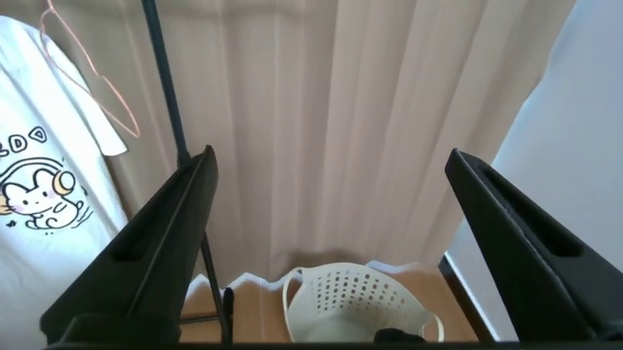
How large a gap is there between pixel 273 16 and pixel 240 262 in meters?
0.99

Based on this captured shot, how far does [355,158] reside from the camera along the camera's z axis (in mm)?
1043

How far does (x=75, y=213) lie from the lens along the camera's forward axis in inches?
30.65

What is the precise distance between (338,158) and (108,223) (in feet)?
2.31

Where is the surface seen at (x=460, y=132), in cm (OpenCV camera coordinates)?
(50.6, -14.4, 105.6)

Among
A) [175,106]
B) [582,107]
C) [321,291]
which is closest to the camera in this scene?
[175,106]

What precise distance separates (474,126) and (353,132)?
425 millimetres

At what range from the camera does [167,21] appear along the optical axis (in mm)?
699

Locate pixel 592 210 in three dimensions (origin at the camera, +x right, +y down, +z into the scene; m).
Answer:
(0.749, 0.093, 0.827)

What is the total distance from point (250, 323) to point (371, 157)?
0.82 metres

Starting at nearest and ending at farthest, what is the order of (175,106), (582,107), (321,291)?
(175,106) < (582,107) < (321,291)

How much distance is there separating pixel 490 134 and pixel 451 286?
76.2cm

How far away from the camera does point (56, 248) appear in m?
0.80

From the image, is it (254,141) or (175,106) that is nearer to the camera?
(175,106)

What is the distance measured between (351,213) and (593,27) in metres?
0.89

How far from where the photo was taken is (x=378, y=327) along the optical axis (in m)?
1.21

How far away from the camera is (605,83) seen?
787 millimetres

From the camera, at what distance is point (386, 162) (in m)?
1.07

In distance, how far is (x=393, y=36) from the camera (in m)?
0.80

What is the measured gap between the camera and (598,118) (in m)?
0.81

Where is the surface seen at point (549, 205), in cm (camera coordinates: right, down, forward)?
(72.6, 9.2, 94.7)

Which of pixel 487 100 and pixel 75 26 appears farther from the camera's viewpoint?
pixel 487 100

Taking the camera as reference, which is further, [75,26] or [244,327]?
[244,327]
